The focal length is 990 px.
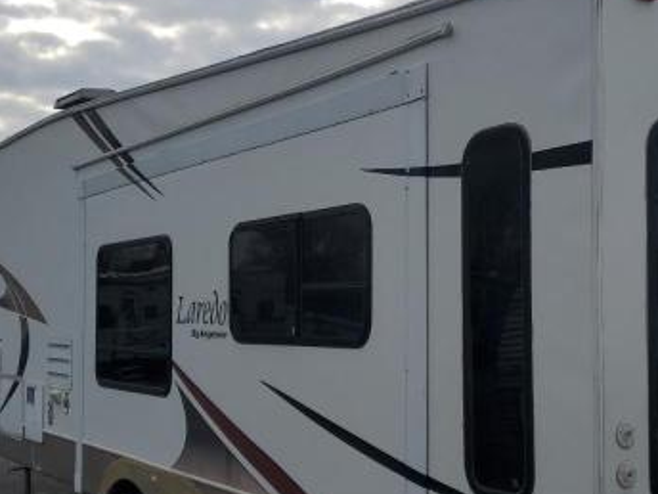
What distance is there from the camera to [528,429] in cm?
296

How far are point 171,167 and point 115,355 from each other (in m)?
1.26

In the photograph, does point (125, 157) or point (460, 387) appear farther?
point (125, 157)

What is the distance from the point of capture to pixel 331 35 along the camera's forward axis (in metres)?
4.01

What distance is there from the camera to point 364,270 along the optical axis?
3.73m

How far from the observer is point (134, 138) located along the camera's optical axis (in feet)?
18.3

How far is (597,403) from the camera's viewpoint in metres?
2.72

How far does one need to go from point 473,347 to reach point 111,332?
10.4ft

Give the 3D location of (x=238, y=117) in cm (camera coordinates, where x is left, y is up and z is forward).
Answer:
(42, 60, 465)

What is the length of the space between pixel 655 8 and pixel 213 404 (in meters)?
2.79

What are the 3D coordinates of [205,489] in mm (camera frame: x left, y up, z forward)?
(593, -1169, 4777)

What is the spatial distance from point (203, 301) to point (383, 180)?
155 cm

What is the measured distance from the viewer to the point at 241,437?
4507 mm

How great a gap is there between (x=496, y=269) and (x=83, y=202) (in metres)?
3.70

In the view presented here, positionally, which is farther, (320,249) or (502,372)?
(320,249)

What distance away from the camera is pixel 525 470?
2.96 m

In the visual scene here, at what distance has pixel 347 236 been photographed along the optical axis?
3.87 metres

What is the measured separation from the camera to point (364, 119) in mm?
3794

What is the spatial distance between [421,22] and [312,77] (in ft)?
2.33

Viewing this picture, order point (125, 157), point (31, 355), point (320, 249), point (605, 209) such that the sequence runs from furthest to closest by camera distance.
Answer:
point (31, 355)
point (125, 157)
point (320, 249)
point (605, 209)

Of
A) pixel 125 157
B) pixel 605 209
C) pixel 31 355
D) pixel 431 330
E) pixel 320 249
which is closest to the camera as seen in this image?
pixel 605 209

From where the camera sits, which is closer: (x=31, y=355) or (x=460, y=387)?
(x=460, y=387)

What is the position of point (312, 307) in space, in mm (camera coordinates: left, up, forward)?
(65, -248, 4054)
